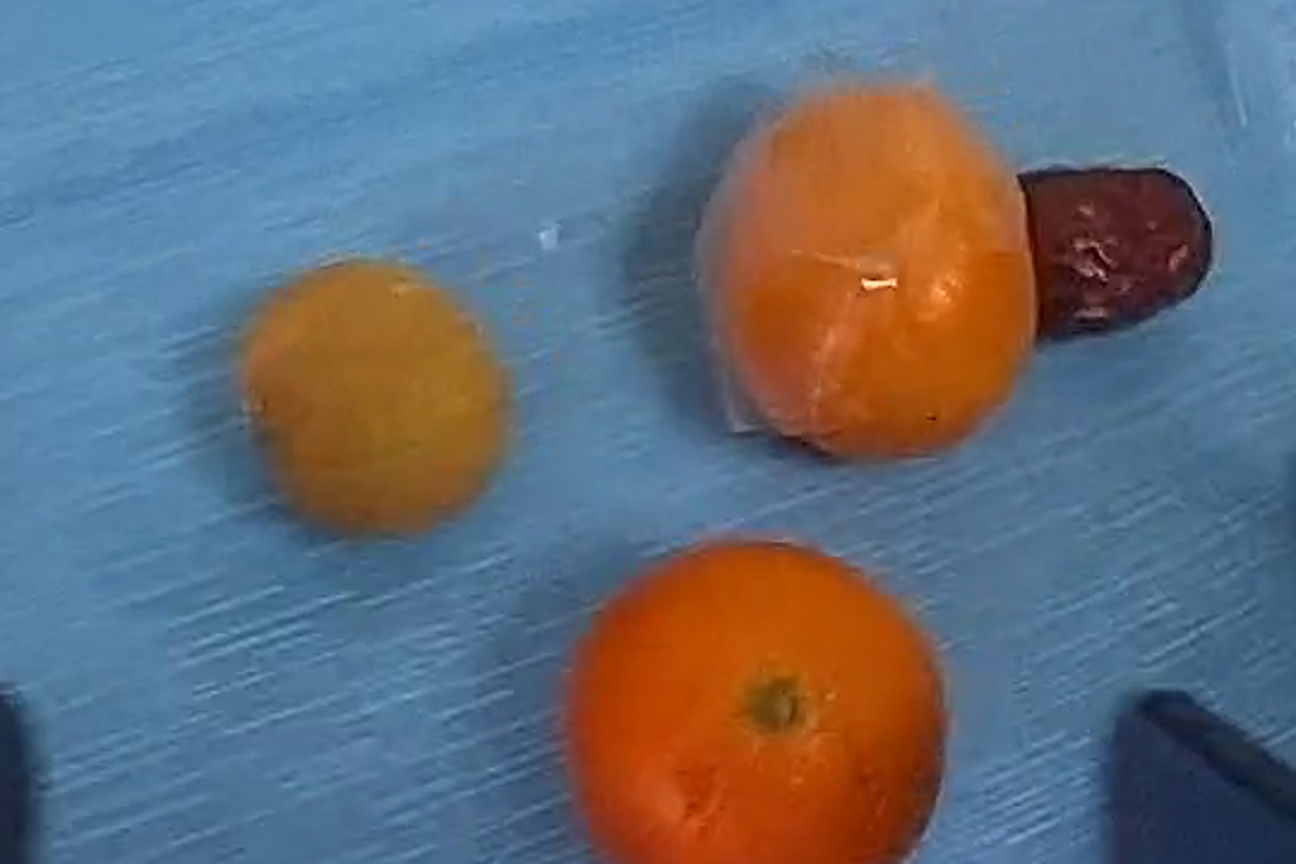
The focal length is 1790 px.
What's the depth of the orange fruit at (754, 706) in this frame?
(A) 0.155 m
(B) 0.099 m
A
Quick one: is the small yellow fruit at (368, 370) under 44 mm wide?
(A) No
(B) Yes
B
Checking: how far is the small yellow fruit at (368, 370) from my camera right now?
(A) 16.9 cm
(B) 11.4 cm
A
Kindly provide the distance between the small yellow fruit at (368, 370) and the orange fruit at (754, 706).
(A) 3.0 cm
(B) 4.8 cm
B
